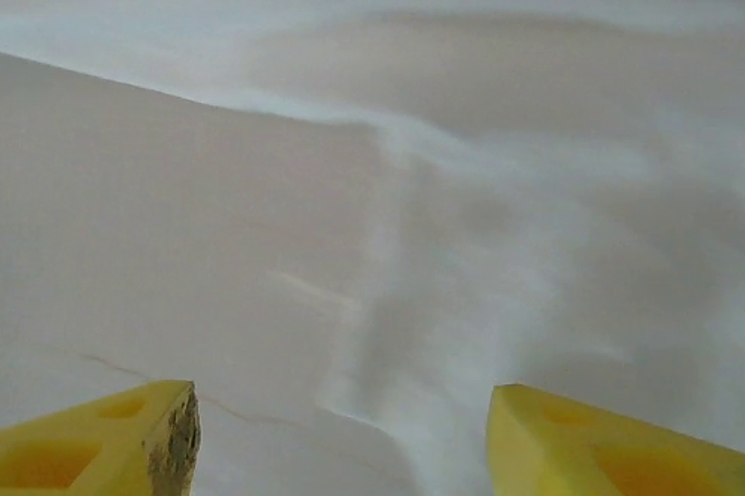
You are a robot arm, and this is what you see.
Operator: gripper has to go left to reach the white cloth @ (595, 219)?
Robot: no
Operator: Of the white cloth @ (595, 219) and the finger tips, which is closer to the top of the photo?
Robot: The white cloth @ (595, 219) is closer to the top edge than the finger tips.
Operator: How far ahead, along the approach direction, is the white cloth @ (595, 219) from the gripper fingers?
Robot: Close to 4.9 cm.
